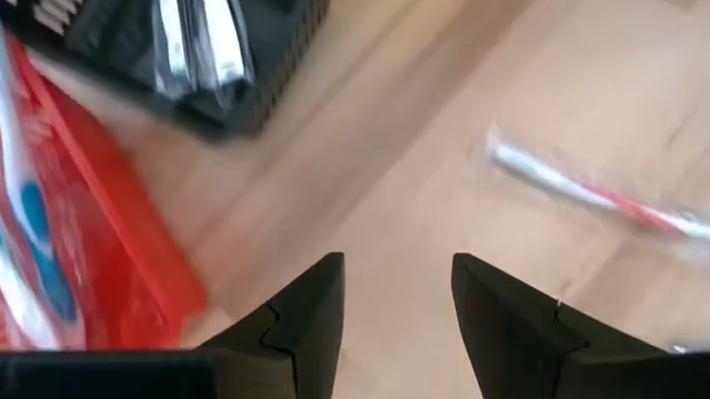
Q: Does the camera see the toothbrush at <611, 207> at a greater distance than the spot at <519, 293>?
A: Yes.
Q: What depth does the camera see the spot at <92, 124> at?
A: Looks like 199 mm.
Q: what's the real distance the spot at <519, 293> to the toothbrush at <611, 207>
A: Straight line: 148 mm.
